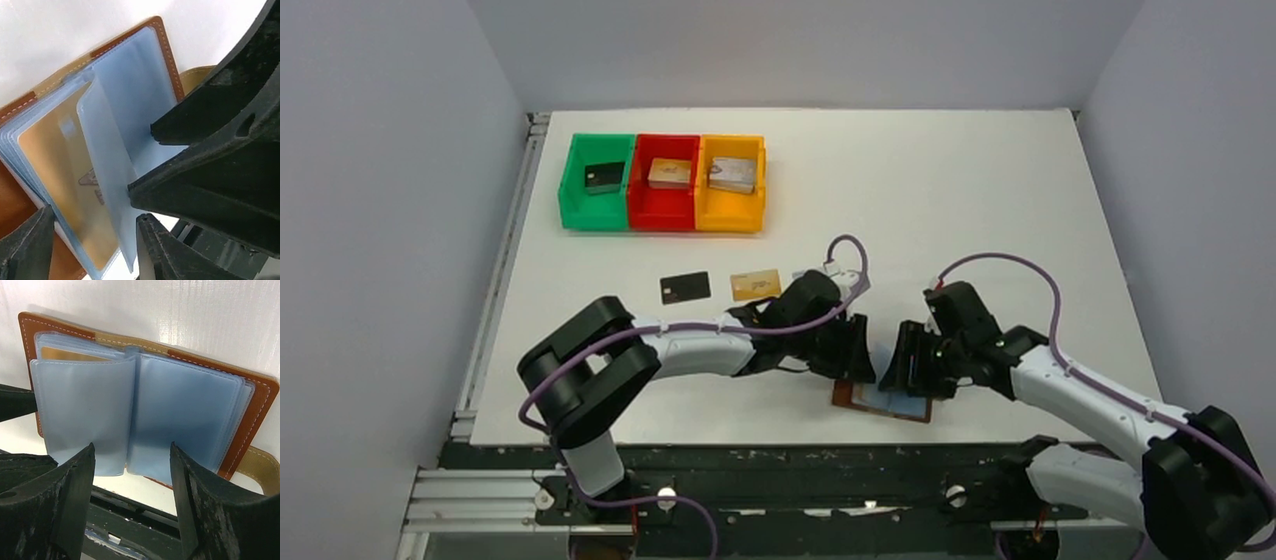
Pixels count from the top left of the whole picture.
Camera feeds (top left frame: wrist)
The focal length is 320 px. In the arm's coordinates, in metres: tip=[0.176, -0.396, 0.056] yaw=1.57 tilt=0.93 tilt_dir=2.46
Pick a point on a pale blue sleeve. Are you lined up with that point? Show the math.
Pale blue sleeve: at (104, 156)
Spot straight below the gripper: (80, 212)
Gap right in the picture: about 0.014 m
Gap up in the picture: about 0.028 m
Picture right, in the arm's axes = (cos(yaw), sin(yaw)) = (cos(1.57), sin(1.57)) = (0.001, 1.000)
Picture up, in the arm's axes = (-sin(yaw), cos(yaw)) = (-1.000, 0.001)
Move = gap right * picture right + gap up * picture up = 0.014 * (0.001, 1.000) + 0.028 * (-1.000, 0.001) = (-0.028, 0.014) m
Goal = tip + move = (0.176, -0.396) + (-0.028, 0.014) = (0.148, -0.382) m
Length of the move = sqrt((-0.028)^2 + 0.014^2) = 0.031 m
Lined up (within 0.02 m)? 0.031 >= 0.02, so no
